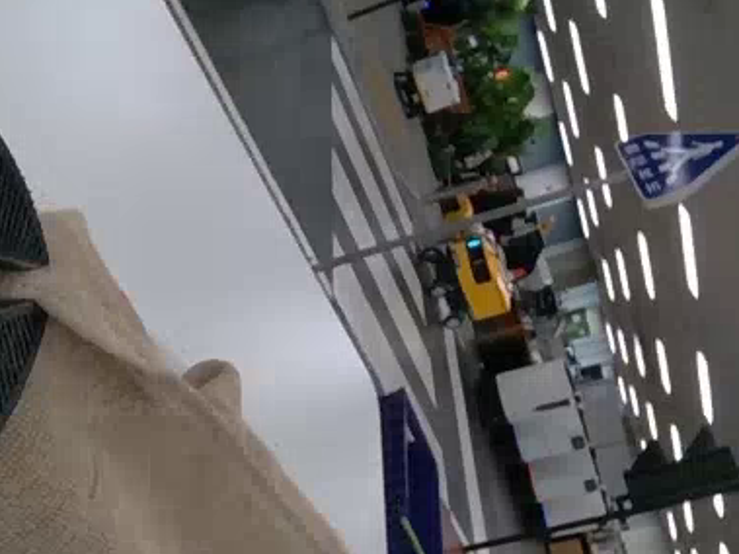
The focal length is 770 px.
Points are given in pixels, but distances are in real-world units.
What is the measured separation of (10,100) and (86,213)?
6.8 cm

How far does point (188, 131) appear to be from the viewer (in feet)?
1.822

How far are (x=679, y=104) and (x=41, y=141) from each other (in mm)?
6985

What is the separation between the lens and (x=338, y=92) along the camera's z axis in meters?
5.920

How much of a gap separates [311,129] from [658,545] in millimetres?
7600

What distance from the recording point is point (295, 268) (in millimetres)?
713

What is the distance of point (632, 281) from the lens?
886.5cm

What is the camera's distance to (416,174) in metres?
8.680

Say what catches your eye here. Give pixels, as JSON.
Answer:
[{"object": "cloth", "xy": [170, 506]}]

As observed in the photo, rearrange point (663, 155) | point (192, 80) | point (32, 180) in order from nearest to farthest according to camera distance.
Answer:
point (32, 180) → point (192, 80) → point (663, 155)

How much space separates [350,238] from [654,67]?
12.619ft

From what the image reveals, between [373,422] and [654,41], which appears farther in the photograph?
[654,41]

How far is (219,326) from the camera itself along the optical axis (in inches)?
20.17

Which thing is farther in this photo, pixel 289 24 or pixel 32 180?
pixel 289 24

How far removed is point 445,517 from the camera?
17.573ft

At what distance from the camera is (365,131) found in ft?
21.561

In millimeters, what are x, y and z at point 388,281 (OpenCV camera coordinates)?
(135, 38, 5789)

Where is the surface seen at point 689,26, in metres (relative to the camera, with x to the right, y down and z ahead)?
(2.369, -1.868, 5.904)
